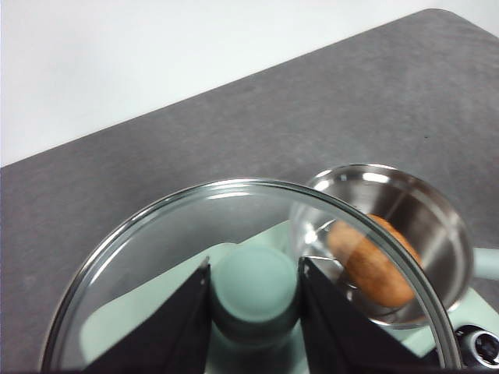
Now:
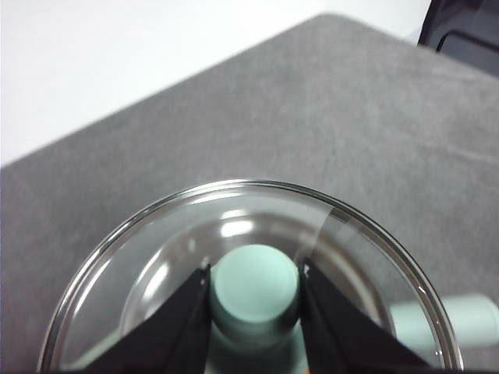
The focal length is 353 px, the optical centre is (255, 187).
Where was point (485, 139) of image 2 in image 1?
out of view
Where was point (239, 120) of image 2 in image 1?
[345, 98]
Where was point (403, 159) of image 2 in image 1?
[489, 152]
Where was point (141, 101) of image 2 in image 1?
[264, 71]
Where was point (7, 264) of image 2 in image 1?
[169, 180]
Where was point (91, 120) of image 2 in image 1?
[225, 82]
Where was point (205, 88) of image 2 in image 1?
[317, 66]
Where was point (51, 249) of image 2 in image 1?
[199, 175]
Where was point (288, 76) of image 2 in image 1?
[392, 64]
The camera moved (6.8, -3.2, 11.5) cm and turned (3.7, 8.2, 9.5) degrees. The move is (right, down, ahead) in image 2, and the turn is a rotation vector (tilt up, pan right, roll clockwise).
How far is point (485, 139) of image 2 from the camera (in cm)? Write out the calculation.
Same point in image 1: out of view, so can't triangulate
Estimated depth ≈ 53.1 cm
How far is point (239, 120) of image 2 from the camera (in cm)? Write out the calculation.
Same point in image 1: (345, 98)
Lens distortion: small
Corrected for the turn = (345, 98) rotated by (-3.7, -8.2, -9.5) degrees = (279, 115)
Parallax in x = 279 - 239 = 40 px
Pixels from centre = 279 - 255 = 24 px
Depth = (focal length * move right - pixels from centre * move ahead) / parallax = (353 * 6.8 - 24 * 11.5) / 40 = (2400.4 - 276) / 40 = 2124.4 / 40 = 53.1 cm
